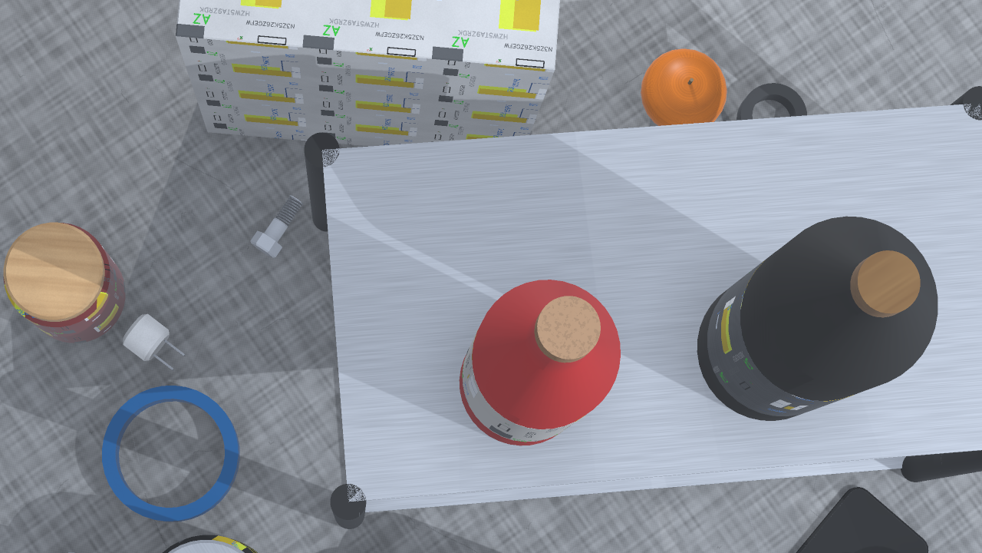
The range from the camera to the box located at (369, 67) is 1.37 metres.
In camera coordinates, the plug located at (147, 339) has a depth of 1.57 metres.
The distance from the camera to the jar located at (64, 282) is 1.47 metres.
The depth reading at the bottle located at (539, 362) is 1.10 metres.
